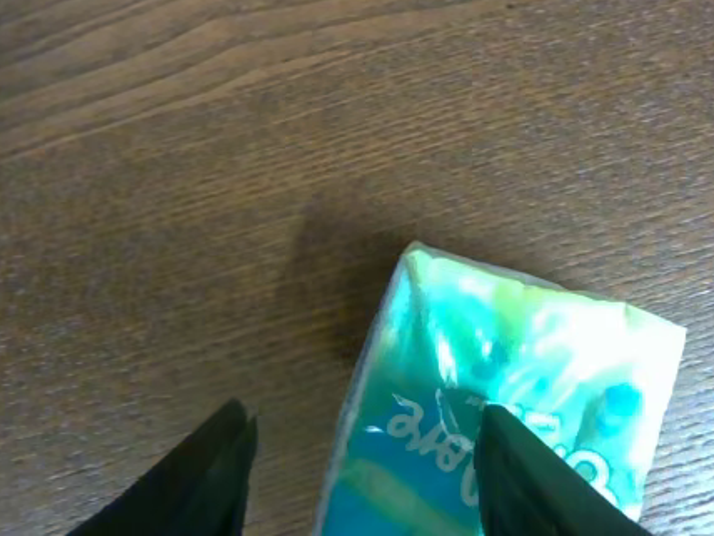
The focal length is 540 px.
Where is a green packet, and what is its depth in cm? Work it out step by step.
Location: (486, 338)
Edge pixels: (352, 385), (649, 462)
Apparent span = √((649 - 352)² + (462 - 385)²) = 307 px
Physical span ≈ 5.5 cm
Distance = focal length · physical span / apparent span = 540 · 5.5 / 307 = 9.7 cm
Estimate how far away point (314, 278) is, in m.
0.120
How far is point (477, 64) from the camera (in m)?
0.124
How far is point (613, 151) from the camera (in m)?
0.122
